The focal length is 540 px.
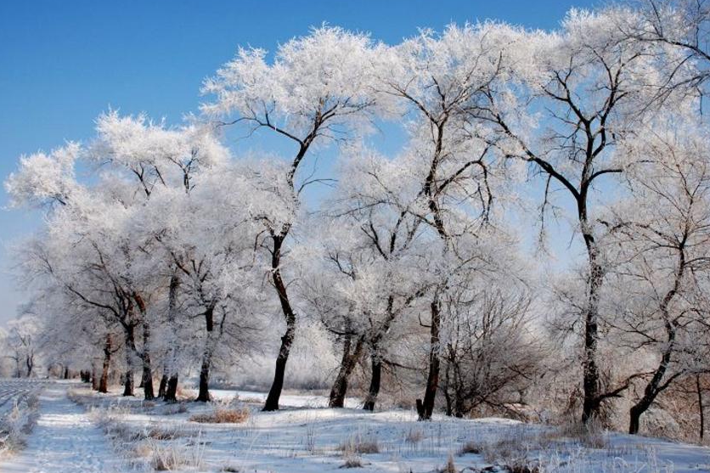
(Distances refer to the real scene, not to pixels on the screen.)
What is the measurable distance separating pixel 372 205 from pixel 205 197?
6.05m

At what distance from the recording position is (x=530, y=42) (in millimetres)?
15074

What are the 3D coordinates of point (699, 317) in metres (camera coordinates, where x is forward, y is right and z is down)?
(12.86, 8.34, 1.95)

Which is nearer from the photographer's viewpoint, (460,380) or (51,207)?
(460,380)

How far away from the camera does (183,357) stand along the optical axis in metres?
22.0

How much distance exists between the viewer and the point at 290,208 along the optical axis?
54.6 feet

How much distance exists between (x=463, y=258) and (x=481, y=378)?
948 centimetres

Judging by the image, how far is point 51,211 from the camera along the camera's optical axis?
27.0 metres

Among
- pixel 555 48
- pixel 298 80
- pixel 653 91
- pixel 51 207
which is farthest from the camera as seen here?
pixel 51 207

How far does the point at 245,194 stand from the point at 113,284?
49.4 ft

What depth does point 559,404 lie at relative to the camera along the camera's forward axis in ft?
64.0

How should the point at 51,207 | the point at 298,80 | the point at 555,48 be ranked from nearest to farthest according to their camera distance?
the point at 555,48 < the point at 298,80 < the point at 51,207

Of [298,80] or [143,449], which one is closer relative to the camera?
[143,449]

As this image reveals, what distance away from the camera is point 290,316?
1801 centimetres

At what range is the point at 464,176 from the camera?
1737 cm

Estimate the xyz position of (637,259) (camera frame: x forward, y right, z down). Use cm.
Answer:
(1384, 736, 60)

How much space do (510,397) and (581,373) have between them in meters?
8.46

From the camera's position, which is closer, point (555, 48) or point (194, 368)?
point (555, 48)

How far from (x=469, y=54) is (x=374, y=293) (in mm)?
7833

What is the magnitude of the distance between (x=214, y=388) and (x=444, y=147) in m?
62.2

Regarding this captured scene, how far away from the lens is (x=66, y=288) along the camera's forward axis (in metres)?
27.1

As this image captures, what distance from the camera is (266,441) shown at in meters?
10.0

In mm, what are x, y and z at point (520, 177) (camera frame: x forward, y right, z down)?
(16164, 5020, -1807)
